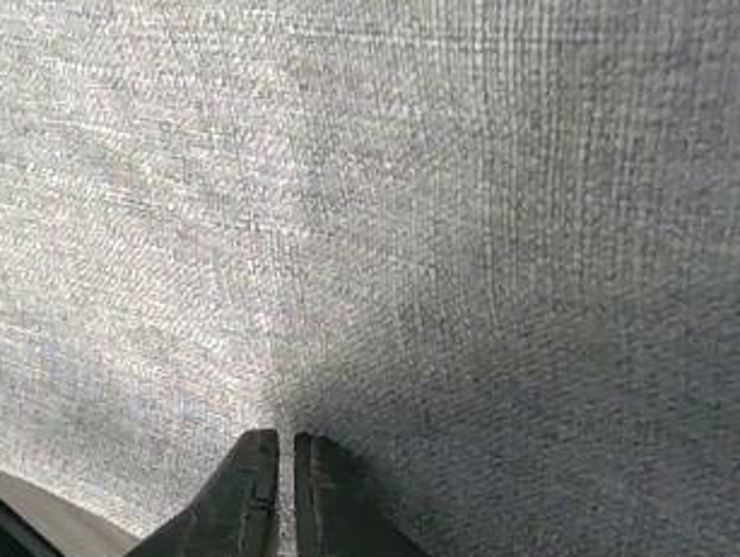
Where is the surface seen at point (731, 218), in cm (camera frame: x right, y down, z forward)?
(3.4, -0.6, 9.3)

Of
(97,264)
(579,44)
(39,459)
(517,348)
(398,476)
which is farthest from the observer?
(39,459)

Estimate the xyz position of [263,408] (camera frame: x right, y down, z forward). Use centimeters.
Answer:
(-1.7, 2.1, 14.9)

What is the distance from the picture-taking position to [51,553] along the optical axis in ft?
0.867

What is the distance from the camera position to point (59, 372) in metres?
0.177

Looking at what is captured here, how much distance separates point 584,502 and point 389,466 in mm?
30

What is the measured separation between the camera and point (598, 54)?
9.4 centimetres

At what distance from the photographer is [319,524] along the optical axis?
0.101m

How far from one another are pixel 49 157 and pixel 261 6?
0.185ft

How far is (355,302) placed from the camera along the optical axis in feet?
0.422

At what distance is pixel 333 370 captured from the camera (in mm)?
137

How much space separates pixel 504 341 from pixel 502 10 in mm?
39

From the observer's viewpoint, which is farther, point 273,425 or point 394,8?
point 273,425

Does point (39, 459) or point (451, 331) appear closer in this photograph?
point (451, 331)

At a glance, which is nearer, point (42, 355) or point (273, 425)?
point (273, 425)

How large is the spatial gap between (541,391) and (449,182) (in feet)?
0.092

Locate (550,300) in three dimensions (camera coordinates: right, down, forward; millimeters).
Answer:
(20, 3, 109)

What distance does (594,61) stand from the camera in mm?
95

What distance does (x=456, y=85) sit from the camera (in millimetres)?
104

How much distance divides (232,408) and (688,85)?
0.091 m

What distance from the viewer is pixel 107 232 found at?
15.4 cm

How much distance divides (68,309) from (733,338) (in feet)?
0.376

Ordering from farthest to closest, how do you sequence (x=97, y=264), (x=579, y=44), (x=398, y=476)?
(x=97, y=264) → (x=398, y=476) → (x=579, y=44)
